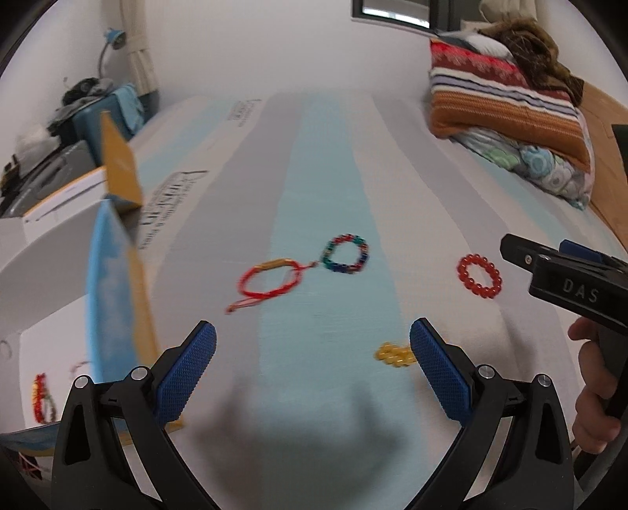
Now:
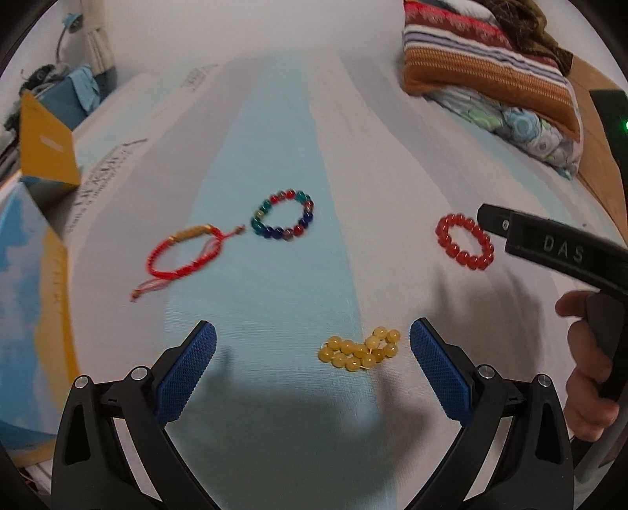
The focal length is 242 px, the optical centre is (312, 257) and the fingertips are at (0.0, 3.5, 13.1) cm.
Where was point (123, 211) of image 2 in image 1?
[202, 237]
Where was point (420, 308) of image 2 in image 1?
[445, 327]
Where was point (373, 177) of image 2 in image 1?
[410, 223]
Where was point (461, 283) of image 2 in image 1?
[475, 308]
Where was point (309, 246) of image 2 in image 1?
[366, 278]
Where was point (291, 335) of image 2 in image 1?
[356, 341]
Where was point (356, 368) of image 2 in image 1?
[401, 364]
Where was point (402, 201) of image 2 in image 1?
[432, 244]
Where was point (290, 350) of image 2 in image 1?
[354, 353]
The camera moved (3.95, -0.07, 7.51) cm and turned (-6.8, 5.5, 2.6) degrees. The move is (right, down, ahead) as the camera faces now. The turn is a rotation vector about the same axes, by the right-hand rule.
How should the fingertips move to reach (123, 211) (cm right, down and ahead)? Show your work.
Same point in image 1: (202, 237)
Lens distortion: too large to triangulate
Estimated depth ≈ 22.6 cm
Right of the camera ≈ -23.1 cm
Down from the camera ≈ -5.7 cm
Offset = (right, down, depth) − fingertips = (-23.1, -5.7, 22.6) − (0.0, 3.5, 13.1) = (-23.1, -9.2, 9.5) cm
Would the fingertips close on that exact spot? no
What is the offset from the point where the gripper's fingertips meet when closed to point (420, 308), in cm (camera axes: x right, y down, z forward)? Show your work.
Same point in image 1: (445, 327)
Lens distortion: too large to triangulate
Estimated depth ≈ 18.2 cm
Right of the camera ≈ 8.9 cm
Down from the camera ≈ 4.2 cm
Offset = (right, down, depth) − fingertips = (8.9, 4.2, 18.2) − (0.0, 3.5, 13.1) = (8.9, 0.7, 5.1) cm
Would the fingertips close on that exact spot? no
